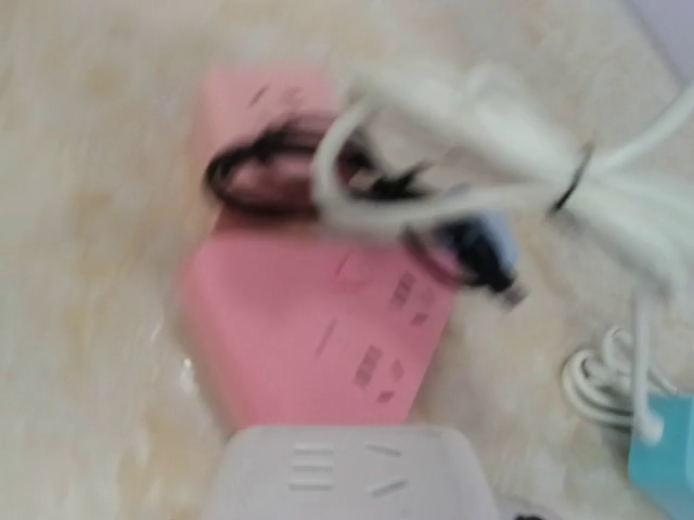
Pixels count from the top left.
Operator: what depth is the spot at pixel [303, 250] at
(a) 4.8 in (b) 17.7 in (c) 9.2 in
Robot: c
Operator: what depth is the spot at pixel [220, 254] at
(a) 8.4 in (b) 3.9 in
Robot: a
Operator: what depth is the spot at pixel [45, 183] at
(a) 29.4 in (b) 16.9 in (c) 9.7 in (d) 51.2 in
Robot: c
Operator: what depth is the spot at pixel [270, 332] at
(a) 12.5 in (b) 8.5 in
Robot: b
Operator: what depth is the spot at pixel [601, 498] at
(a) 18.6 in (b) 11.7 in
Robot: b
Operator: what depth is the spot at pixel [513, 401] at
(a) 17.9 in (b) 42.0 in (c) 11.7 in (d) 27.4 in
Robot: c
